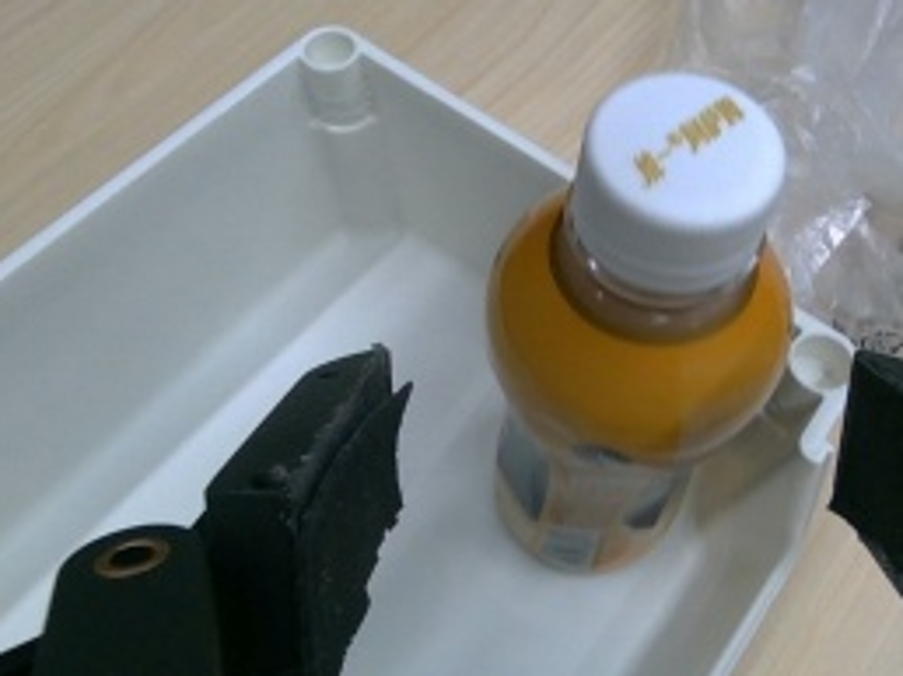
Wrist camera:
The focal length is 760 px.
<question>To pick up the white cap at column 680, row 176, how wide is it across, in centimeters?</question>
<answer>2.7 cm</answer>
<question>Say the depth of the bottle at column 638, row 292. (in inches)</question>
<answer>4.6 in</answer>
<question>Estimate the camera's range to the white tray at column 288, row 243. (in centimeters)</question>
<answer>27.5 cm</answer>
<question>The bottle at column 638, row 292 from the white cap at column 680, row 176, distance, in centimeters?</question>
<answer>1.9 cm</answer>
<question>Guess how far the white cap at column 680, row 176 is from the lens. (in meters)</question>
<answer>0.105 m</answer>
